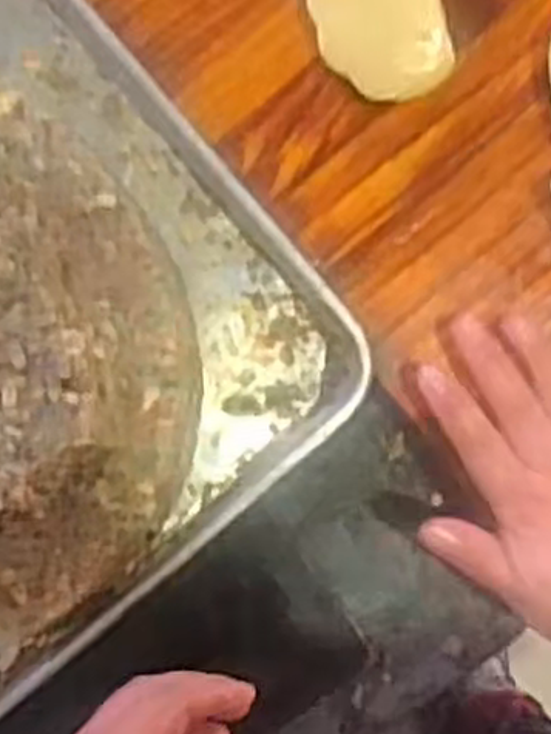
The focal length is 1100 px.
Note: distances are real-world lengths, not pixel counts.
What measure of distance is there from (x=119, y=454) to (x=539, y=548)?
8.17 inches

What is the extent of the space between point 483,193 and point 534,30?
8.0 cm

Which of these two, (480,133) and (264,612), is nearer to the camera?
(480,133)

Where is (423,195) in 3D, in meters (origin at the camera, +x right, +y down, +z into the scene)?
(0.074, -0.084, 0.560)

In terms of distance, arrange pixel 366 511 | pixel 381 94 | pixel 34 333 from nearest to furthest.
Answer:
1. pixel 34 333
2. pixel 381 94
3. pixel 366 511

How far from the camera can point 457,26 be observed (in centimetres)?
55.9

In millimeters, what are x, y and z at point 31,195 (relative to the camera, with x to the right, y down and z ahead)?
(-119, -82, 554)

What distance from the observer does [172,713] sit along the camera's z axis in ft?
1.427

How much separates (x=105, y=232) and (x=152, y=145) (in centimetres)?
7.4

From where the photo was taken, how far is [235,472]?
1.936 feet

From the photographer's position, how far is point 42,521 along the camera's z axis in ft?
1.762

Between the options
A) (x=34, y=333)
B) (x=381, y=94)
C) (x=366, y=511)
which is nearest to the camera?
(x=34, y=333)

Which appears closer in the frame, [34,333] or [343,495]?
[34,333]

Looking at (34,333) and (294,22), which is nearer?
(34,333)

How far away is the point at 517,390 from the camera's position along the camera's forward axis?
20.62 inches

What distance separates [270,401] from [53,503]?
0.129 meters

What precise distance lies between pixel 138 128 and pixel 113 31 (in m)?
0.051

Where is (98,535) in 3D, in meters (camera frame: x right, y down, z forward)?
(-0.087, 0.083, 0.536)

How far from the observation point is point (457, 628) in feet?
1.963

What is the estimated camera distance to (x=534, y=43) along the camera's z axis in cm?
55.6

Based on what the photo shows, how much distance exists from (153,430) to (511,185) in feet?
0.701

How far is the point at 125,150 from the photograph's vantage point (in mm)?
602

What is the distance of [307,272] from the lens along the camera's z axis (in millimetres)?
551
